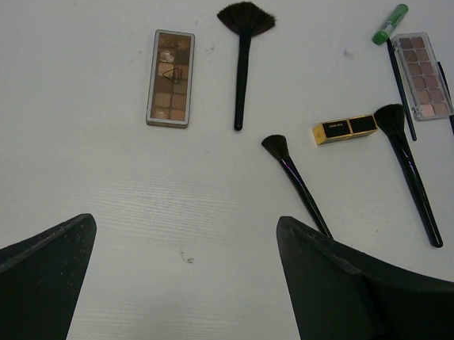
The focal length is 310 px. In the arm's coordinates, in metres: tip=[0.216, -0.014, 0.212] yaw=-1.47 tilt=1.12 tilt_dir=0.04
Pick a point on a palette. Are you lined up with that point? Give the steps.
Palette: pixel (173, 49)
Where the gripper would land if lowered straight down: (171, 242)
Gap right in the picture ≈ -0.003 m
Gap up in the picture ≈ 0.242 m
Picture right, in the arm's axes = (cos(yaw), sin(yaw)) = (cos(-1.47), sin(-1.47)) = (0.101, -0.995)
Picture up, in the arm's axes = (-sin(yaw), cos(yaw)) = (0.995, 0.101)
Move = gap right × picture right + gap up × picture up = -0.003 × (0.101, -0.995) + 0.242 × (0.995, 0.101) = (0.240, 0.027) m
New position = tip + move = (0.216, -0.014) + (0.240, 0.027) = (0.456, 0.013) m
Length of the move = √(0.240² + 0.027²) = 0.242 m
Lined up (within 0.02 m)? 0.242 ≥ 0.02, so no
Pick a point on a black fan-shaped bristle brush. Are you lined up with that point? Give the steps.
Black fan-shaped bristle brush: pixel (245, 18)
Where the gripper would land if lowered straight down: (171, 242)
Gap right in the picture ≈ 0.093 m
Gap up in the picture ≈ 0.297 m
Picture right, in the arm's axes = (cos(yaw), sin(yaw)) = (cos(-1.47), sin(-1.47)) = (0.101, -0.995)
Picture up, in the arm's axes = (-sin(yaw), cos(yaw)) = (0.995, 0.101)
Move = gap right × picture right + gap up × picture up = 0.093 × (0.101, -0.995) + 0.297 × (0.995, 0.101) = (0.305, -0.063) m
New position = tip + move = (0.216, -0.014) + (0.305, -0.063) = (0.521, -0.077) m
Length of the move = √(0.305² + (-0.063)²) = 0.311 m
Lined up (within 0.02 m)? 0.311 ≥ 0.02, so no
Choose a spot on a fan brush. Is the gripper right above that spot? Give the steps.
Fan brush: pixel (275, 144)
Where the gripper would land if lowered straight down: (171, 242)
Gap right in the picture ≈ 0.124 m
Gap up in the picture ≈ 0.118 m
Picture right, in the arm's axes = (cos(yaw), sin(yaw)) = (cos(-1.47), sin(-1.47)) = (0.101, -0.995)
Picture up, in the arm's axes = (-sin(yaw), cos(yaw)) = (0.995, 0.101)
Move = gap right × picture right + gap up × picture up = 0.124 × (0.101, -0.995) + 0.118 × (0.995, 0.101) = (0.130, -0.111) m
New position = tip + move = (0.216, -0.014) + (0.130, -0.111) = (0.346, -0.125) m
Length of the move = √(0.130² + (-0.111)²) = 0.171 m
Lined up (within 0.02 m)? 0.171 ≥ 0.02, so no
